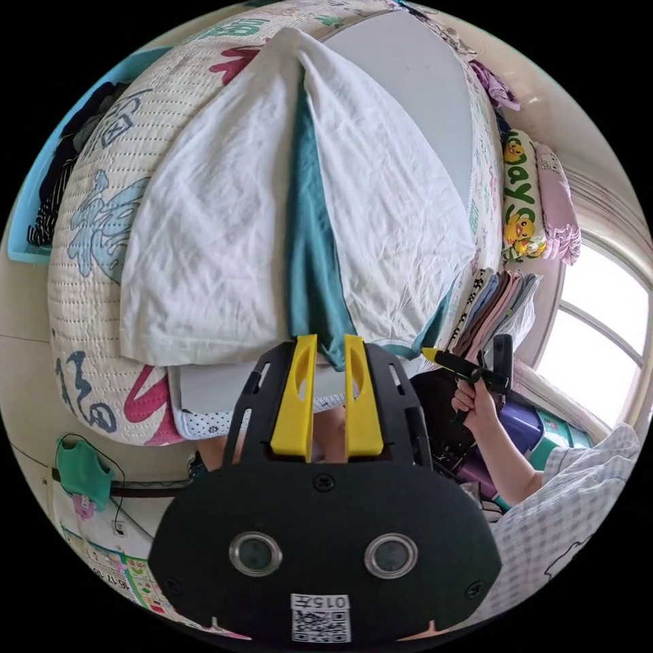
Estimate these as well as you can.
Operator: Quick one: depth of the spot at [397, 185] (m)?
Robot: 0.157
Operator: Depth-wise, the spot at [373, 288] or the spot at [326, 283]: which comes first?
Robot: spot at [326, 283]
Operator: How far does the spot at [468, 215] lie from the point of view of this shot (m)?
Robot: 0.341
Operator: How much distance separates the camera from the spot at [471, 392] (m)?
Robot: 0.260
Operator: When you look at this picture and think about how far things are from the camera, which would you say is nearer, the spot at [286, 363] or the spot at [309, 263]?
Robot: spot at [286, 363]
Operator: Between the spot at [309, 263] and the spot at [373, 288], how far is it (m)?
Robot: 0.083
